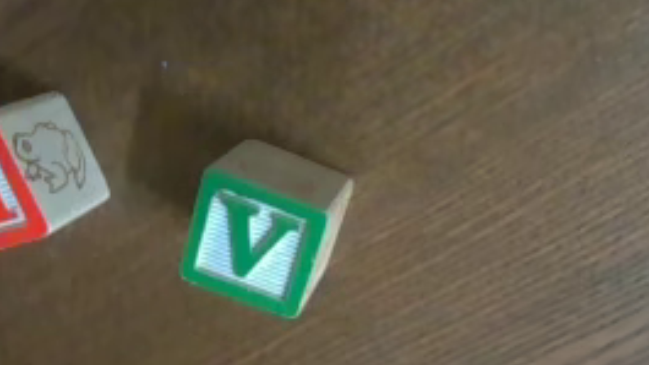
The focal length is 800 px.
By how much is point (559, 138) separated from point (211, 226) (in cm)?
8.7

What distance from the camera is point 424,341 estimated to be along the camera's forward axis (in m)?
0.222

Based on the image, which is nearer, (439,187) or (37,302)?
(439,187)

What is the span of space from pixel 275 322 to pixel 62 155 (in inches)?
2.73

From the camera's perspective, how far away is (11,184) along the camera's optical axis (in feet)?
0.655

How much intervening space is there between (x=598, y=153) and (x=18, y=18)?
149 millimetres

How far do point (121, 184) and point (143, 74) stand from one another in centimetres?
3.1

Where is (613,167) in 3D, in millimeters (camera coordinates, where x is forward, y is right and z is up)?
(196, 74, 4)

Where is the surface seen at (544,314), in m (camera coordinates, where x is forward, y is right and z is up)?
(0.211, 0.061, -0.036)

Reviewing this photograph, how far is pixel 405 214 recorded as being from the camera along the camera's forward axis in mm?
213

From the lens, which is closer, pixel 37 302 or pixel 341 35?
pixel 341 35

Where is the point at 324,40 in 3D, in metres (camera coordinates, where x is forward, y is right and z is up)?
(0.205, 0.001, 0.035)

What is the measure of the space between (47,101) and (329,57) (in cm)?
7.0

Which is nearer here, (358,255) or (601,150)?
(601,150)

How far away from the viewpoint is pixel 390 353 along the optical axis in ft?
0.741

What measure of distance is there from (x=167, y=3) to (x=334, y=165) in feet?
0.182

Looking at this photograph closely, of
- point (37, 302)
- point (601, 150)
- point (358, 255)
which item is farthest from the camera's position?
point (37, 302)

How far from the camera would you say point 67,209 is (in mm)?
210

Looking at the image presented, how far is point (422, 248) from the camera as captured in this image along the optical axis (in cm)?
21.4

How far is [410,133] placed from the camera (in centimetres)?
20.6

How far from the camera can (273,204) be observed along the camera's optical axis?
187mm

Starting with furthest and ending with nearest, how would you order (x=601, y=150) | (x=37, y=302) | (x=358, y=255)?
(x=37, y=302) → (x=358, y=255) → (x=601, y=150)

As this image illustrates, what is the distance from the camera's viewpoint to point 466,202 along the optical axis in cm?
20.8
